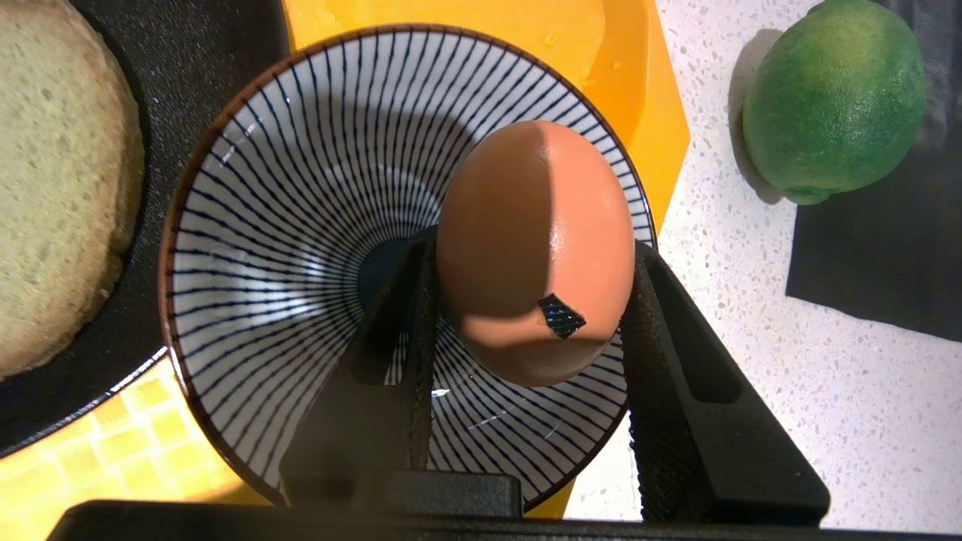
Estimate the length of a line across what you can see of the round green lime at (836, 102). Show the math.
Real size ≈ 6.9 cm
Edge pixels: (770, 49), (903, 157)
Apparent size = √((903 − 770)² + (157 − 49)²) = 171 px
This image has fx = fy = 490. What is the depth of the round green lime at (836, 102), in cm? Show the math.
Distance from the camera = focal length × real size / apparent size = 490 × 6.9 / 171 = 19.8 cm
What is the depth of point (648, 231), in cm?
12.5
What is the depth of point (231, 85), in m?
0.124
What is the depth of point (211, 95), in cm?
12.3
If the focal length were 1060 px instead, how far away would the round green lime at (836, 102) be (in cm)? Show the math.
Distance from the camera = focal length × real size / apparent size = 1060 × 6.9 / 171 = 42.8 cm
